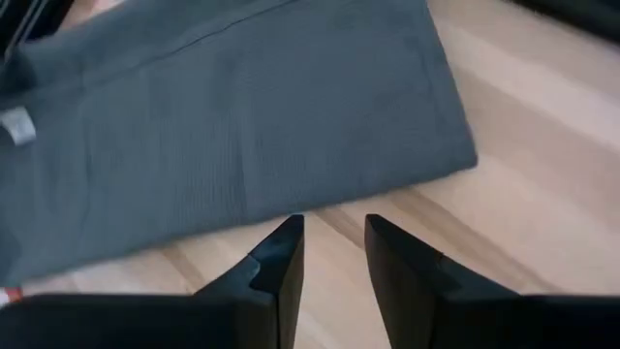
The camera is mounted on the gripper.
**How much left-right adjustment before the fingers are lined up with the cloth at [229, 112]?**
3.0 inches left.

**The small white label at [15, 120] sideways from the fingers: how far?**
13.1 inches left.

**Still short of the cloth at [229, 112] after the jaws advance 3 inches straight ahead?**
Yes.

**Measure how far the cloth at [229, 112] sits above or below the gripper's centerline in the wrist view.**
0.4 inches up.

